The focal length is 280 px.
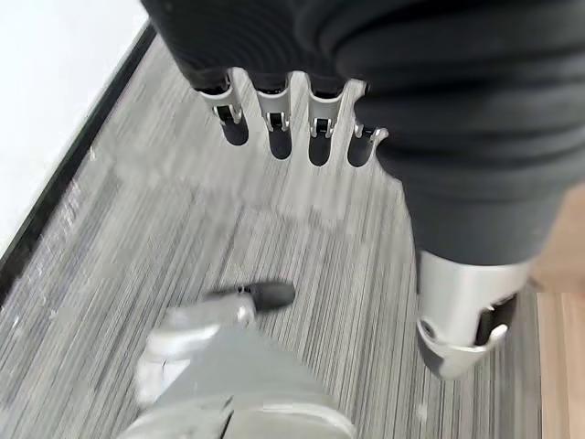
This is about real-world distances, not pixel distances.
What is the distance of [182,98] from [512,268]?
770 mm

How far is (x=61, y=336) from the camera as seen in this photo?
0.50 meters

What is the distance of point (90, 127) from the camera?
0.59 meters

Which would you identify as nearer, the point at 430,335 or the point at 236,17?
the point at 236,17

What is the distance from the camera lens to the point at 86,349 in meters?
0.51

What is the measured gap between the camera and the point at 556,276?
2.309 feet

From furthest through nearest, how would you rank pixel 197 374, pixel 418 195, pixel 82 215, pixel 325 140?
1. pixel 82 215
2. pixel 197 374
3. pixel 325 140
4. pixel 418 195

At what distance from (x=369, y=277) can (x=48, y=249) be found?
2.139ft

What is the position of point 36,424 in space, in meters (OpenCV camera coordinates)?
(-0.430, 0.310, 0.461)

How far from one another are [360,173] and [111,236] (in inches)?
23.21

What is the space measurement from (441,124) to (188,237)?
60.6 centimetres

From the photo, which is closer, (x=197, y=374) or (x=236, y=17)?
(x=236, y=17)

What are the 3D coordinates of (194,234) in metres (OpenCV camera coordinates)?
(-0.221, 0.000, 0.604)

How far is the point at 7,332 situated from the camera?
483 mm

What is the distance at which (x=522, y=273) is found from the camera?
6.5cm

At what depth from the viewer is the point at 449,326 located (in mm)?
79

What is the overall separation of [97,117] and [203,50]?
0.69 m

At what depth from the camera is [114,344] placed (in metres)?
0.52

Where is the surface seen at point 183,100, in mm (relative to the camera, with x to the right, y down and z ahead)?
(-273, -316, 679)

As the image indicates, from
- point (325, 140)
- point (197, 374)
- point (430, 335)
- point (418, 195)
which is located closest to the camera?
point (418, 195)

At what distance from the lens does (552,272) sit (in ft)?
2.29

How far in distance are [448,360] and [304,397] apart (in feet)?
0.42

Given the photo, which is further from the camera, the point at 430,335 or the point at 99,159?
the point at 99,159
